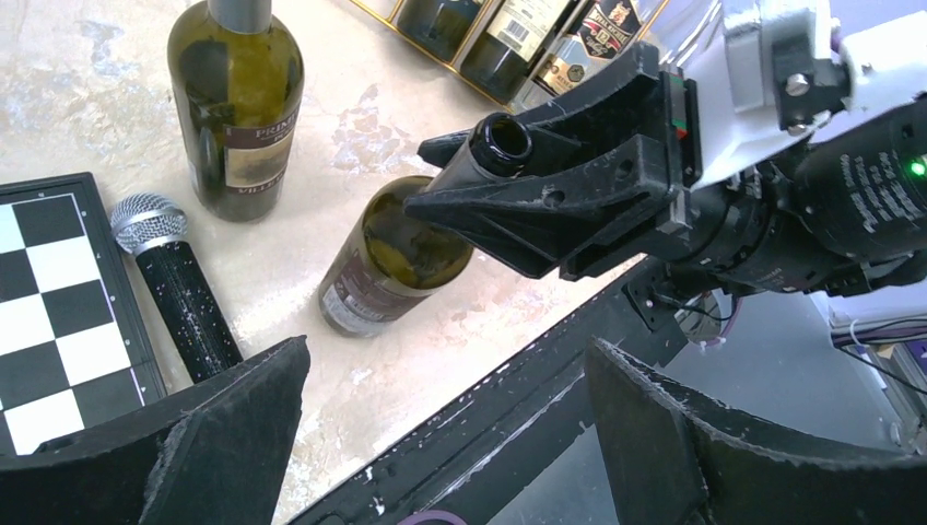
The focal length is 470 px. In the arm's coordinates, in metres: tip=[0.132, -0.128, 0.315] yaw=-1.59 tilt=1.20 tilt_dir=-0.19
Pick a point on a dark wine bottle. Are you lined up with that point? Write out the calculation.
Dark wine bottle: pixel (400, 257)
Going straight down, the gripper lands at: (312, 393)
Offset right in the image ≈ 0.017 m
Offset up in the image ≈ 0.068 m
Image right, in the arm's axes = (cos(yaw), sin(yaw)) = (cos(-1.59), sin(-1.59)) = (-0.019, -1.000)
Image up, in the arm's axes = (-sin(yaw), cos(yaw)) = (1.000, -0.019)
Move = offset right · image right + offset up · image up = 0.017 · (-0.019, -1.000) + 0.068 · (1.000, -0.019) = (0.068, -0.018) m
Target = tip + move = (0.132, -0.128) + (0.068, -0.018) = (0.200, -0.146) m
Distance to move = √(0.068² + (-0.018)²) = 0.070 m
Lined up (within 0.02 m)? 0.070 ≥ 0.02, so no
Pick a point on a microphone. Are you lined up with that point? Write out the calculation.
Microphone: pixel (145, 219)
Going straight down, the gripper lands at: (312, 393)
Offset right in the image ≈ -0.141 m
Offset up in the image ≈ 0.119 m
Image right, in the arm's axes = (cos(yaw), sin(yaw)) = (cos(-1.59), sin(-1.59)) = (-0.019, -1.000)
Image up, in the arm's axes = (-sin(yaw), cos(yaw)) = (1.000, -0.019)
Move = offset right · image right + offset up · image up = -0.141 · (-0.019, -1.000) + 0.119 · (1.000, -0.019) = (0.122, 0.139) m
Target = tip + move = (0.132, -0.128) + (0.122, 0.139) = (0.254, 0.011) m
Distance to move = √(0.122² + 0.139²) = 0.185 m
Lined up (within 0.02 m)? 0.185 ≥ 0.02, so no
